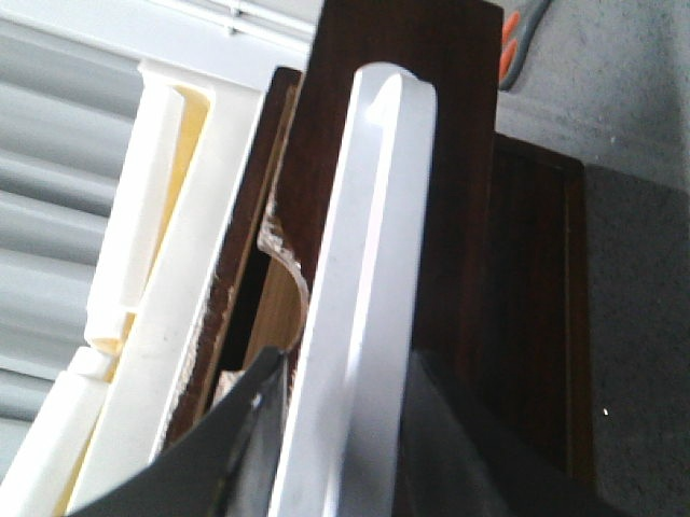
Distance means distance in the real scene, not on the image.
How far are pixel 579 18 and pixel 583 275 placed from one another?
0.22 m

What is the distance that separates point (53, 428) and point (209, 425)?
19.3 cm

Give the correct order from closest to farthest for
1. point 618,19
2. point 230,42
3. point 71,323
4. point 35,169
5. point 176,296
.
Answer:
point 176,296 < point 618,19 < point 71,323 < point 35,169 < point 230,42

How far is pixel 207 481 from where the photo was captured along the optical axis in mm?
66

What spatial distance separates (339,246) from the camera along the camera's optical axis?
141 millimetres

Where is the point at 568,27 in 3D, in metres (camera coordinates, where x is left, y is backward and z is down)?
(-0.176, -0.424, -0.166)

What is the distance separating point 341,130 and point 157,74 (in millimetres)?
168

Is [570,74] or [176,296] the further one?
[570,74]

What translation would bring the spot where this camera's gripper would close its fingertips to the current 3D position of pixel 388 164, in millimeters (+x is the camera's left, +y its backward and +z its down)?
(-13, -34, -54)

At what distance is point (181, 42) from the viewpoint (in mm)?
1019

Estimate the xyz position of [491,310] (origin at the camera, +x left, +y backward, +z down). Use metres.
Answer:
(-0.079, -0.289, 0.040)

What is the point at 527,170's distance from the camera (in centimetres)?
33.5

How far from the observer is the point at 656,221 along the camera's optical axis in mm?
275

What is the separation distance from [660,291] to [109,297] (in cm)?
26.7

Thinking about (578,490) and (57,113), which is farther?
(57,113)

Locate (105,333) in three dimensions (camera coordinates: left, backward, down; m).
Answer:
(0.115, -0.256, 0.046)

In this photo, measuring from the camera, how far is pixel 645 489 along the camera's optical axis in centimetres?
23.8

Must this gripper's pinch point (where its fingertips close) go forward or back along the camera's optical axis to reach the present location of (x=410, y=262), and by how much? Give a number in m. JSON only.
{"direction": "forward", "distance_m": 0.022}

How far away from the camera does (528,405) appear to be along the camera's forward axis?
0.27 metres

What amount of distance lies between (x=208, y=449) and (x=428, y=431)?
0.04 metres

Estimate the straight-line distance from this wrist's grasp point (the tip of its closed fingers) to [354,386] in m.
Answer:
0.004

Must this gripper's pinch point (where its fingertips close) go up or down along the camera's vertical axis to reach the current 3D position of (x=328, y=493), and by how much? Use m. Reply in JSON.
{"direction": "down", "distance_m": 0.019}

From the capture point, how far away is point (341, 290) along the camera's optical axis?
0.13 metres

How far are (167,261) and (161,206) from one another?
0.03 metres

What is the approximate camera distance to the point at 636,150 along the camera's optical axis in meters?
0.30

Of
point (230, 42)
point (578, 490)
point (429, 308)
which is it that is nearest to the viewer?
point (578, 490)

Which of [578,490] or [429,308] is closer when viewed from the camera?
[578,490]
